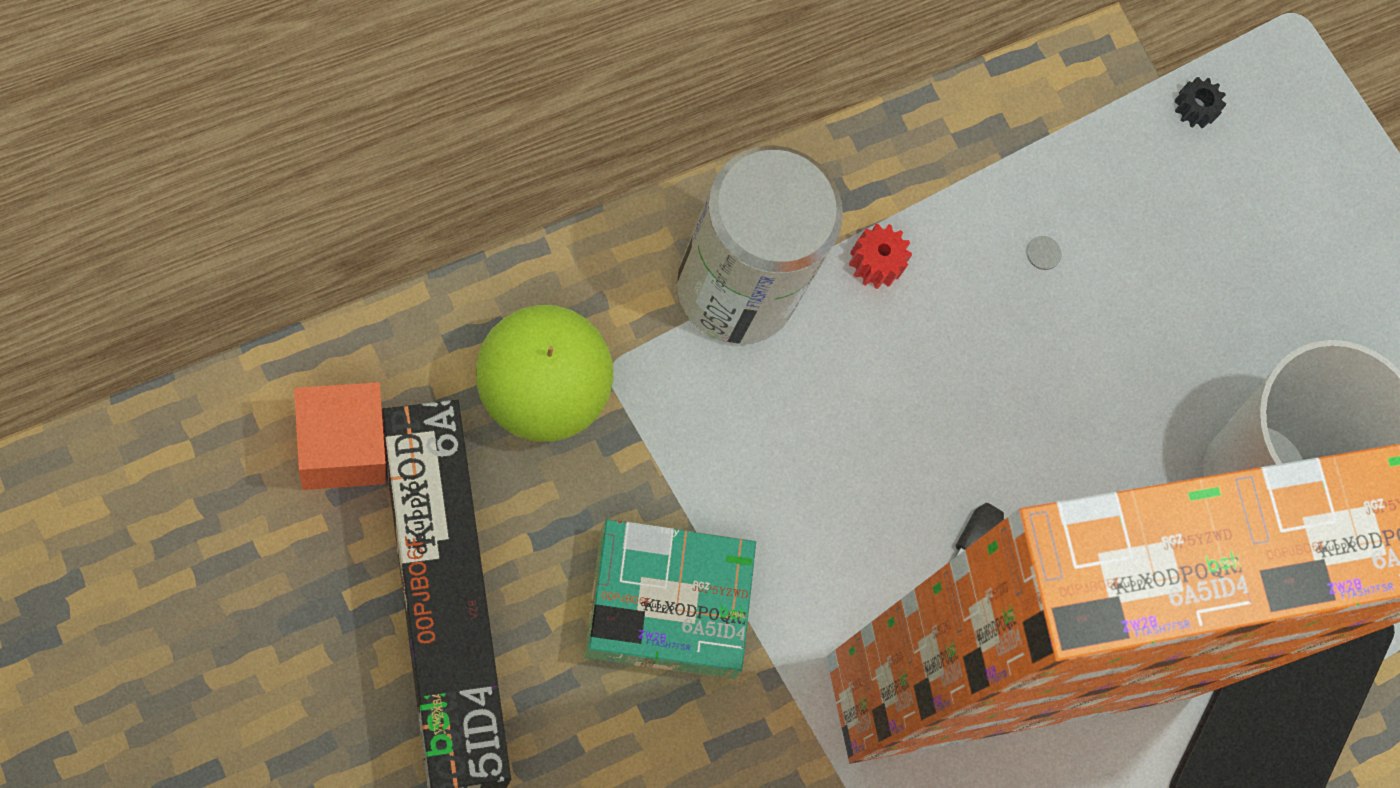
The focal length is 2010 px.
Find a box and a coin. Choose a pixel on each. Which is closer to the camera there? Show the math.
Box: at (670, 599), depth: about 100.6 cm
Coin: at (1043, 253), depth: about 111.9 cm
Compare the depths: 100.6 < 111.9
Answer: box
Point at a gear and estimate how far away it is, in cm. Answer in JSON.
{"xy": [1205, 96], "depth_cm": 115.8}
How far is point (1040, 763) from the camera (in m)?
1.039
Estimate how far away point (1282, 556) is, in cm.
73.0
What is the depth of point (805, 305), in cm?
109.1
